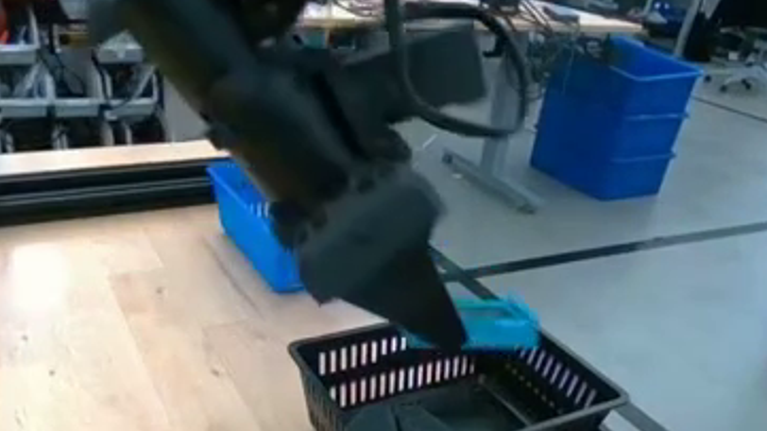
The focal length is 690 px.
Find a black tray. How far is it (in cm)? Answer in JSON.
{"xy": [521, 398], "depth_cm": 42.4}
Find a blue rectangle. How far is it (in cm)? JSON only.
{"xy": [243, 209], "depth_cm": 53.9}
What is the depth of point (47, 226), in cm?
59.8
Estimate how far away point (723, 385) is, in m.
1.911
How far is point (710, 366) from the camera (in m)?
1.990
